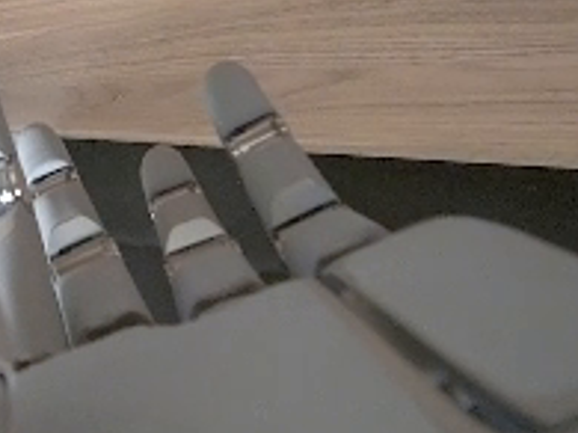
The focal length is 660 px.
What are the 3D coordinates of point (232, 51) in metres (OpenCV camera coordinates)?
(-0.040, -0.109, 0.490)

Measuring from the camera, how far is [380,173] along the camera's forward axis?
0.549 m

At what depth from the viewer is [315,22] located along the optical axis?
0.436 metres

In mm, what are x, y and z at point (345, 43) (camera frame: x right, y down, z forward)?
(30, -98, 441)

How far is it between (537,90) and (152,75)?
27.7 centimetres

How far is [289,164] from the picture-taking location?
6.11 inches

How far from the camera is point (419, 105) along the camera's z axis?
47.1cm

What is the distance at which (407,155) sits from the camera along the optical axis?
0.523 meters

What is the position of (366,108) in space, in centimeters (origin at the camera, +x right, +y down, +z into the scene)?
(4.5, -6.8, 49.4)

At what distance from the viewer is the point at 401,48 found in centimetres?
43.0

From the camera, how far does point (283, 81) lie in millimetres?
500

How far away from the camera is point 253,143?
0.526ft

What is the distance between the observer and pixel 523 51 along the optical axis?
1.320 ft
